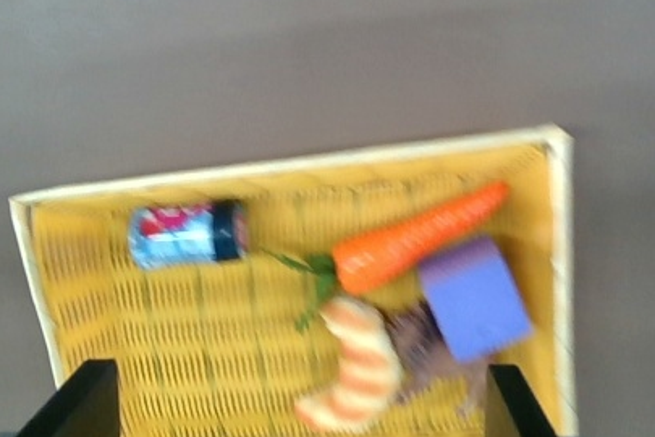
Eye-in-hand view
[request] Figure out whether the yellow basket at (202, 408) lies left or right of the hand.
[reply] Left, I think.
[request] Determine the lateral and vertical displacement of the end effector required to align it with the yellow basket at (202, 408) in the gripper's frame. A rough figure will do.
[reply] It's 11 centimeters left and 21 centimeters down.
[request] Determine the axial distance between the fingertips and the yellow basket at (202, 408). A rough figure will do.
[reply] Around 35 centimeters forward.
